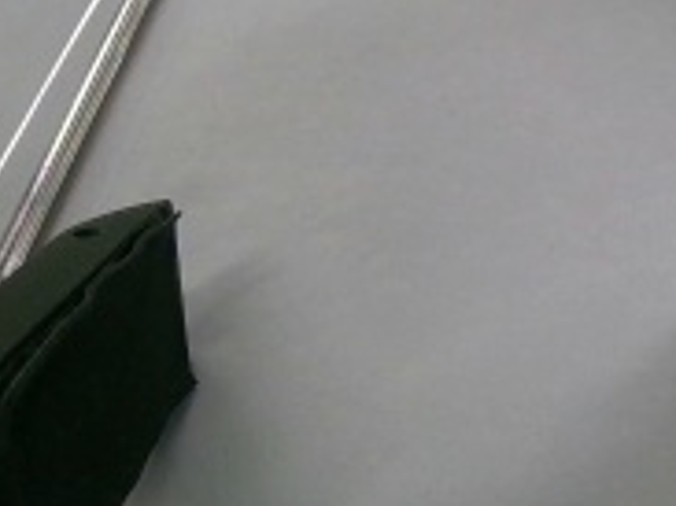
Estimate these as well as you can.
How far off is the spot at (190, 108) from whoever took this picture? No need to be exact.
122 mm
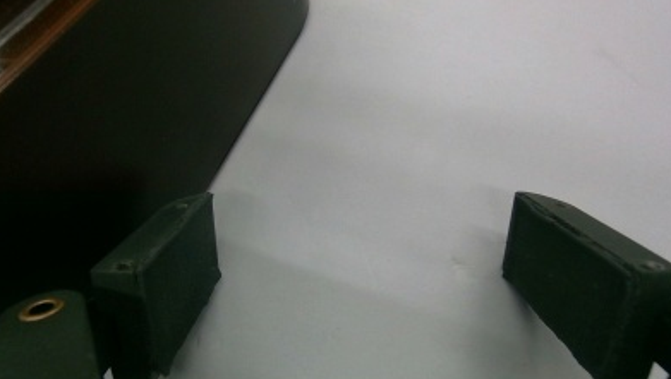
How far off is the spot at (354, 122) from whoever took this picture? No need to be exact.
176 mm
